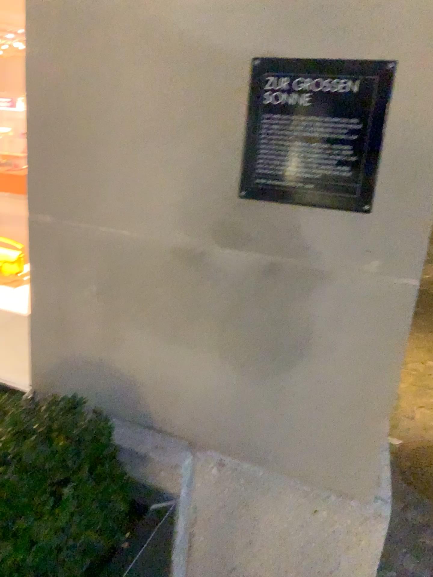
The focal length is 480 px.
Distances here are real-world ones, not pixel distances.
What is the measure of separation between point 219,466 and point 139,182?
0.73 metres

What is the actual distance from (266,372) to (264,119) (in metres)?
0.56

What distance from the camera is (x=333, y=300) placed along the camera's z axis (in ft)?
3.36

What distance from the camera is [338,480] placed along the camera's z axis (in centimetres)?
112

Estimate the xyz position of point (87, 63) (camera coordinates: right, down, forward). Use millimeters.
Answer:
(-297, -511, 1118)

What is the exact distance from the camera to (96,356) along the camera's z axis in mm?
1295

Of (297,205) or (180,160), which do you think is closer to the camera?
(297,205)

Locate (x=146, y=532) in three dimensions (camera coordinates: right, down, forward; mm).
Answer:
(-154, 556, 1067)

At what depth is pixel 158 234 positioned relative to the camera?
115 centimetres

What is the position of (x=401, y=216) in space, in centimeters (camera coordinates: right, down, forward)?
(36, -13, 94)

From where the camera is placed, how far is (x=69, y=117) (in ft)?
3.82

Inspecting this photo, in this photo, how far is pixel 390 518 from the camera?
204 cm

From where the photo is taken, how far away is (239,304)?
1116mm

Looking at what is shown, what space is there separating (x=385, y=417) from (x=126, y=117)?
0.89 meters

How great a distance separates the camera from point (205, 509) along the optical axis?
1.24 m

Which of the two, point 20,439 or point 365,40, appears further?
point 20,439

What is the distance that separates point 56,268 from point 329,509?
91 cm

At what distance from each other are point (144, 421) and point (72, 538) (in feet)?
1.29

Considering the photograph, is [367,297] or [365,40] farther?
[367,297]

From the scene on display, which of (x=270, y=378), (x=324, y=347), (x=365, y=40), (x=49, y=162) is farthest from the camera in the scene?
(x=49, y=162)

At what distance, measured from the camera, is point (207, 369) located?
118 cm

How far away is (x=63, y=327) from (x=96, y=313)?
0.12 metres

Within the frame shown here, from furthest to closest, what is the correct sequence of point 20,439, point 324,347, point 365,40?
point 324,347
point 20,439
point 365,40
